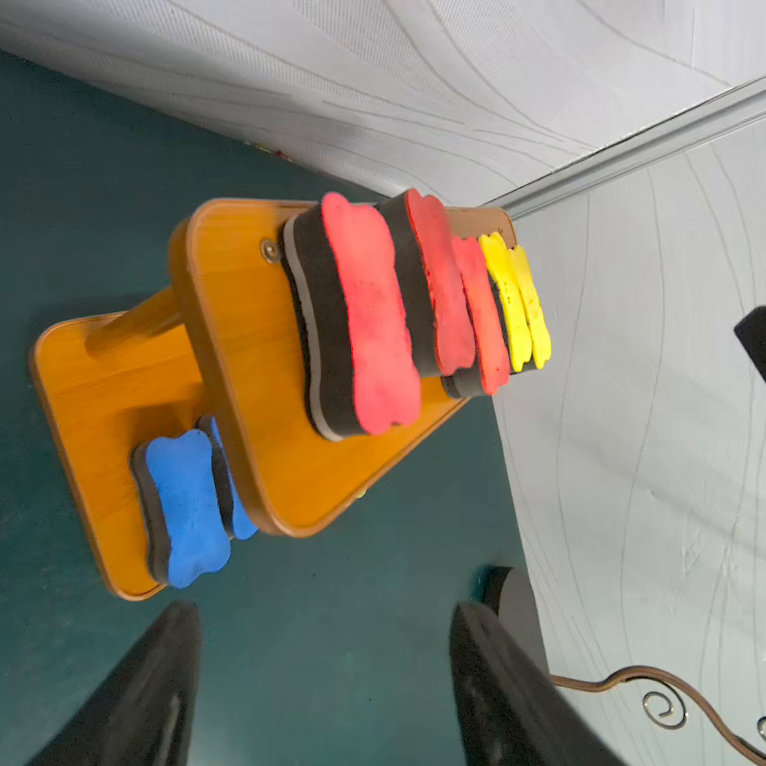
Does the yellow eraser at column 493, row 247 appear on the left or right relative to the tool tip?
=> To line up with the yellow eraser at column 493, row 247, the gripper must shift right.
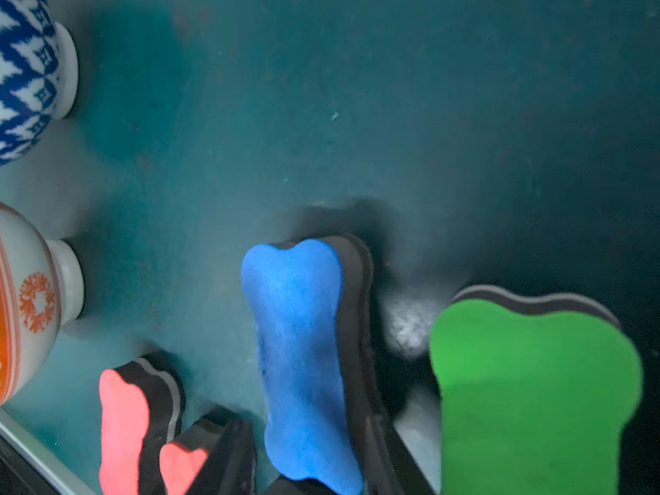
Does the red eraser at column 141, row 397 appear on the left or right relative to the tool tip?
=> To line up with the red eraser at column 141, row 397, the gripper must shift left.
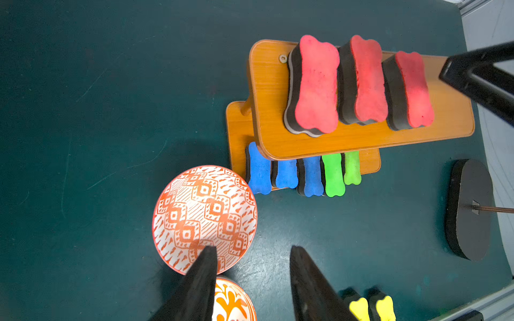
Does the patterned bowl at column 206, row 207 appear on the left or right relative to the tool tip?
=> To line up with the patterned bowl at column 206, row 207, the gripper must shift left.
